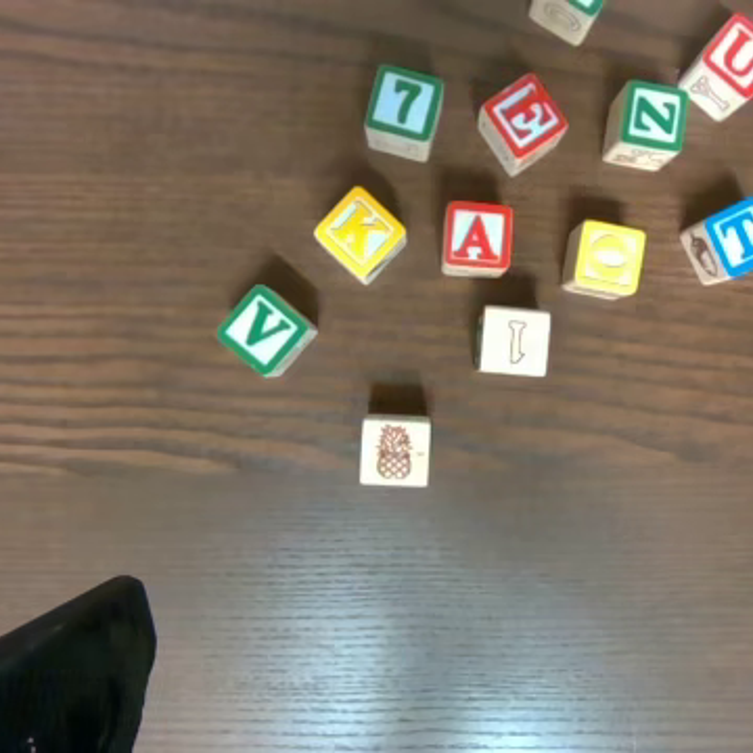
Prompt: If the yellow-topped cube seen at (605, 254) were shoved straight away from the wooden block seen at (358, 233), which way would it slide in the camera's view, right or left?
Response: right

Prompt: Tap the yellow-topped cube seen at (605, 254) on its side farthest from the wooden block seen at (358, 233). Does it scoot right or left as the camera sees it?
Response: left

